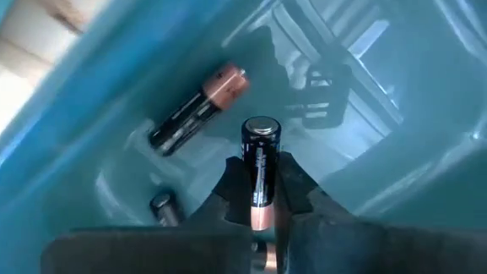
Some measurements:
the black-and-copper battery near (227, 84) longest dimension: 4.9cm
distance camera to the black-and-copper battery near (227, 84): 10.5cm
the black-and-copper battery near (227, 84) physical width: 1.2cm
